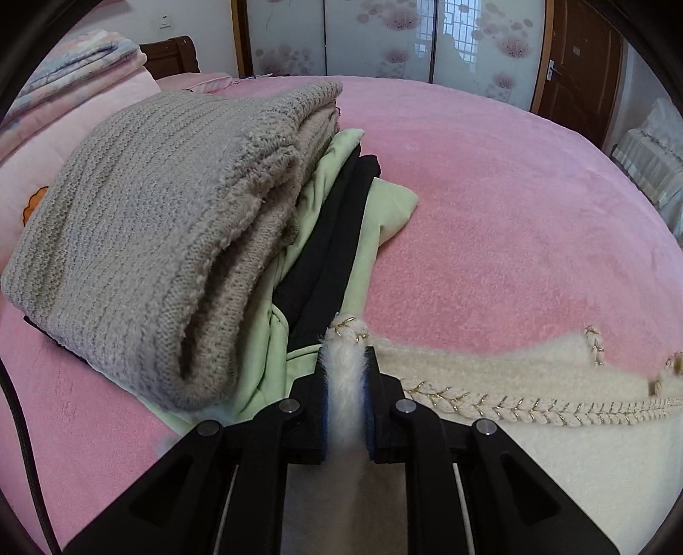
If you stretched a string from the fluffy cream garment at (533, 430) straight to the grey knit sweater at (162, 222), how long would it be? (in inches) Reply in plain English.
The distance of the fluffy cream garment at (533, 430) from the grey knit sweater at (162, 222) is about 7.7 in.
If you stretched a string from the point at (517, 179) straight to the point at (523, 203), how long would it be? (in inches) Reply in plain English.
The distance of the point at (517, 179) from the point at (523, 203) is about 2.7 in.
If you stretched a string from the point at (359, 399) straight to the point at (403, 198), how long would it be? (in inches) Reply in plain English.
The distance of the point at (359, 399) from the point at (403, 198) is about 6.5 in.
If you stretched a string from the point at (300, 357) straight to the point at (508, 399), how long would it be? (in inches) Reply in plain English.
The distance of the point at (300, 357) from the point at (508, 399) is about 3.9 in.
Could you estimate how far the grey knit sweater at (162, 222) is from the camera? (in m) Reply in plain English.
The distance between the lens and the grey knit sweater at (162, 222) is 0.095 m.
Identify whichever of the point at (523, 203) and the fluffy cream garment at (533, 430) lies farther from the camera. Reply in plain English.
Checking the point at (523, 203) against the fluffy cream garment at (533, 430), the farther from the camera turns out to be the point at (523, 203).
